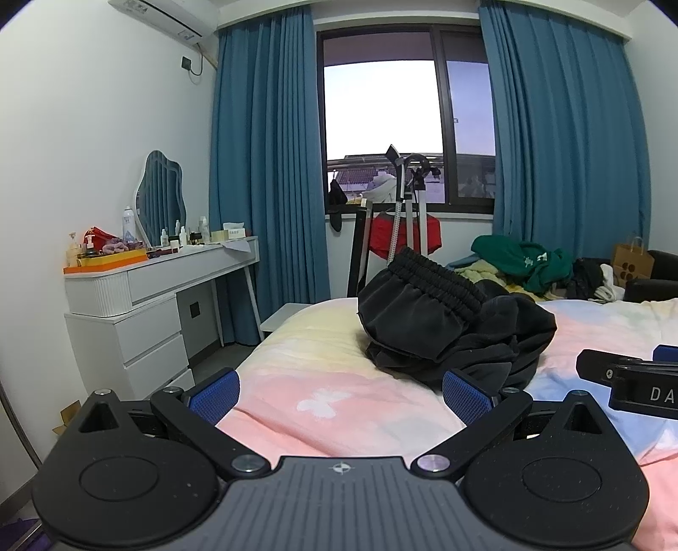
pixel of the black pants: (454, 322)
